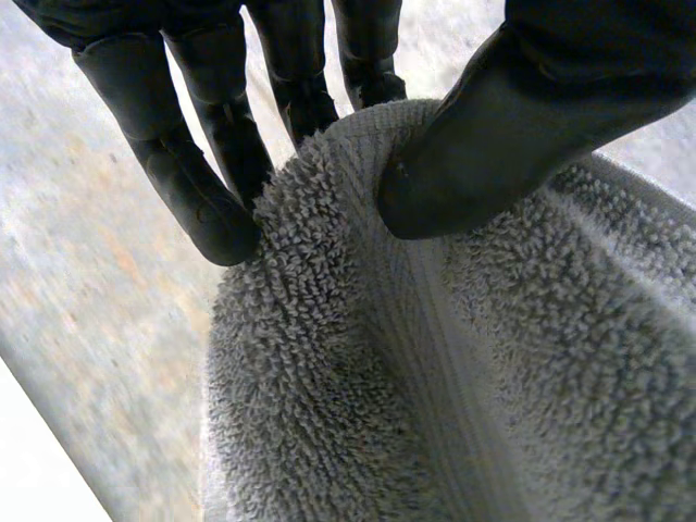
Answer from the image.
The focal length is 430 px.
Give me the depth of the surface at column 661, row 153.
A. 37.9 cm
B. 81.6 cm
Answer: B. 81.6 cm
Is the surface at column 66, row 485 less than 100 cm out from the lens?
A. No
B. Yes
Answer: B. Yes
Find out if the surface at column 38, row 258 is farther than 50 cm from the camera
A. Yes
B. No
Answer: A. Yes
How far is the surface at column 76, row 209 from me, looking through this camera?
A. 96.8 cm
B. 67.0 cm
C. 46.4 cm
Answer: B. 67.0 cm
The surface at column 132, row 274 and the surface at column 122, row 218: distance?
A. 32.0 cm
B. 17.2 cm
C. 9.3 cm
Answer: C. 9.3 cm
